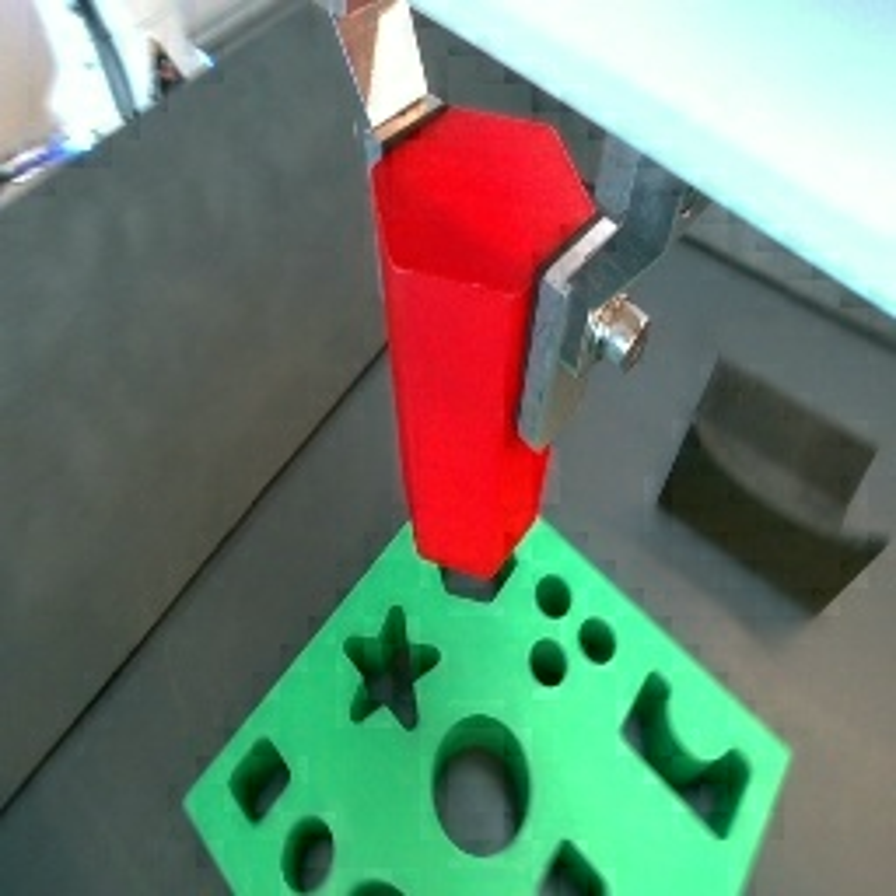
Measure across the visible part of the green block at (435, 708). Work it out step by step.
Actual size ≈ 26.7 cm
Edge pixels: (257, 708), (743, 708)
Size in the image = 743 - 257 = 486 px
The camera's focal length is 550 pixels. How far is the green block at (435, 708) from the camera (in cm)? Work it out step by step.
Depth = focal length * actual size / size in the image = 550 * 26.7 / 486 = 30.2 cm
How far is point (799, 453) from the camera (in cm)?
41.6
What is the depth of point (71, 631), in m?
0.333
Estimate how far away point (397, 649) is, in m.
0.355
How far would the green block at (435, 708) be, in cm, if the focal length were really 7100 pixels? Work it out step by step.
Depth = focal length * actual size / size in the image = 7100 * 26.7 / 486 = 390.1 cm
